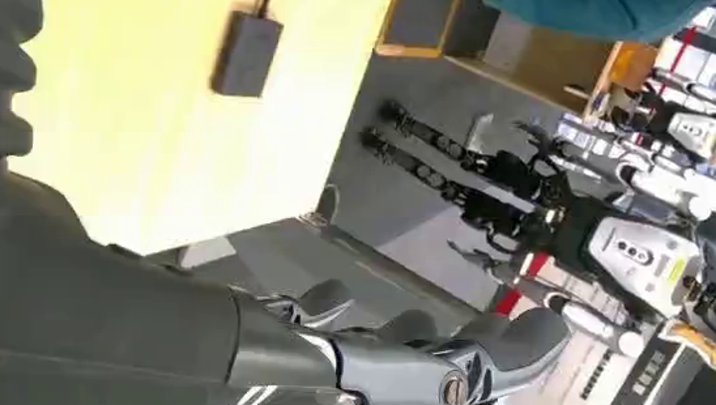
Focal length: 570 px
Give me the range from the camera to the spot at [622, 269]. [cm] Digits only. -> 199.7
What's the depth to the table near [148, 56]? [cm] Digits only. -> 42.1
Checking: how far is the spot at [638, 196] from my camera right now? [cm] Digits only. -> 215.2
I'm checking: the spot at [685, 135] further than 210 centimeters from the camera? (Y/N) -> Y
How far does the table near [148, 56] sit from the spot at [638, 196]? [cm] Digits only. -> 214.7
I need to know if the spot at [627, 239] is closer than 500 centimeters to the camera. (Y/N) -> Y
